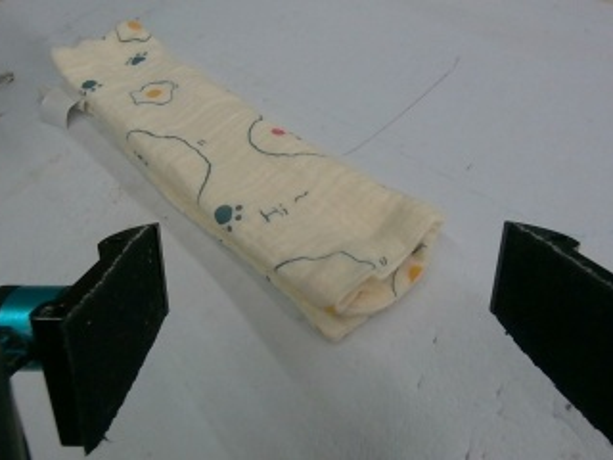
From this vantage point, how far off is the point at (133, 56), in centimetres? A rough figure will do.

30 cm

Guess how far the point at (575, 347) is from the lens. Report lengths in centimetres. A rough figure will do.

8 cm

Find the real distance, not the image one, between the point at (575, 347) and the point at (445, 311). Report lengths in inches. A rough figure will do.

4 in

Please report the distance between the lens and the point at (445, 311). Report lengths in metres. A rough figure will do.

0.18 m

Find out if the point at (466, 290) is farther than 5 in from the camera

yep

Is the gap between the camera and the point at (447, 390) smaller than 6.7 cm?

nope

